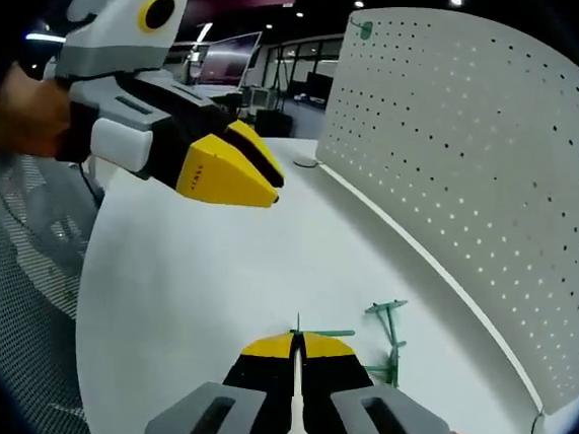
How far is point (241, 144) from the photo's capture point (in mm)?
115

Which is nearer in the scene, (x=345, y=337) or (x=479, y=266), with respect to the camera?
(x=345, y=337)

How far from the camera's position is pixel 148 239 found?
200 mm

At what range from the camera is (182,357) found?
0.114 meters

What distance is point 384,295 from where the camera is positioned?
0.196 metres

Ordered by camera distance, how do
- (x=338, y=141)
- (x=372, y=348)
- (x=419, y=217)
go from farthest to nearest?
(x=338, y=141), (x=419, y=217), (x=372, y=348)

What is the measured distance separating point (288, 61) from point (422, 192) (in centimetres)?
578.2

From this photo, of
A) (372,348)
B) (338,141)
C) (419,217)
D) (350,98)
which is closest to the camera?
(372,348)

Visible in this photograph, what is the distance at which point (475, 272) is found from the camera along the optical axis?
189mm

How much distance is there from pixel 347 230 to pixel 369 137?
6.72 inches

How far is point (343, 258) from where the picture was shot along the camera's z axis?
234 millimetres

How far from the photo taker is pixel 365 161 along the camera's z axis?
1.129 feet

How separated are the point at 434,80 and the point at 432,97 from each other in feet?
0.091

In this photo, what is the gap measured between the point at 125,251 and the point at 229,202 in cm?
17.2

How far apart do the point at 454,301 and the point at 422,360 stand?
112 mm

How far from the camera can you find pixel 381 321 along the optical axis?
16.9cm

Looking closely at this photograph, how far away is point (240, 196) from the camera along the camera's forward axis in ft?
0.324

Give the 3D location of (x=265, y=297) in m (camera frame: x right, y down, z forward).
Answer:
(-0.021, 0.069, 0.175)

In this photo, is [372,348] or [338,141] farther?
[338,141]

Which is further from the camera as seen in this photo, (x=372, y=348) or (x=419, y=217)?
(x=419, y=217)

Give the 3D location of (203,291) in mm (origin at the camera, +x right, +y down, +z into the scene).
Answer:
(-75, 63, 167)

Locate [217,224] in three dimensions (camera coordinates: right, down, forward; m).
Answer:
(-0.085, 0.008, 0.243)

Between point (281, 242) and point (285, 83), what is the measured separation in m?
5.552
